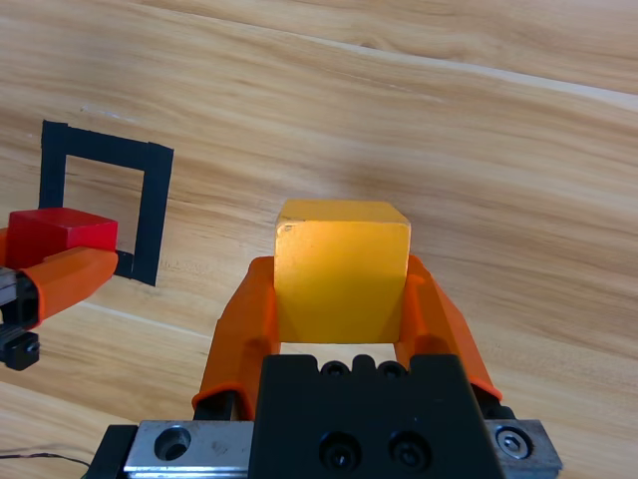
the yellow cube @ (341, 263) z distance from camera (centimetres) ... 12.2
lens-to-surface at (535, 104) distance (centimetres) ... 23.4
depth at the surface at (426, 89) (centimetres) ... 24.1
the surface at (237, 218) camera depth (centimetres) ... 27.3
